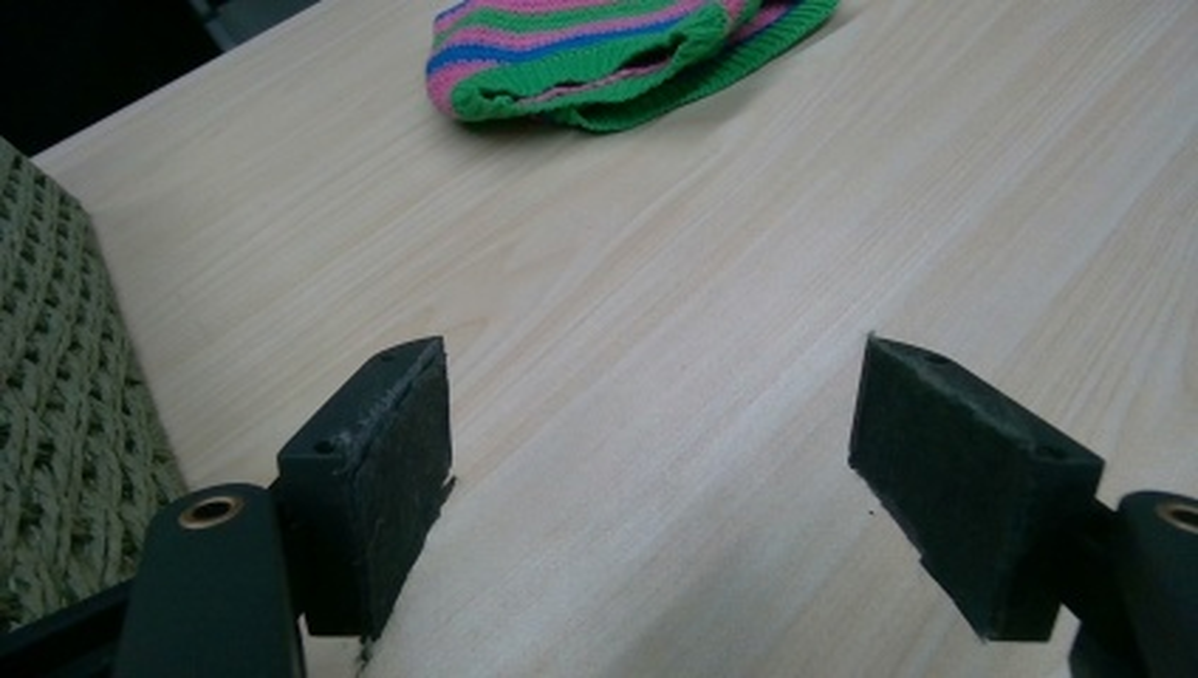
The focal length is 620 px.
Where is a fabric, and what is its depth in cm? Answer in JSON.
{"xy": [591, 63], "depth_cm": 27.2}
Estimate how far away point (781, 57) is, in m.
0.27
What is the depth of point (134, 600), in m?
0.05
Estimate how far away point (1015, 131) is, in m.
0.21
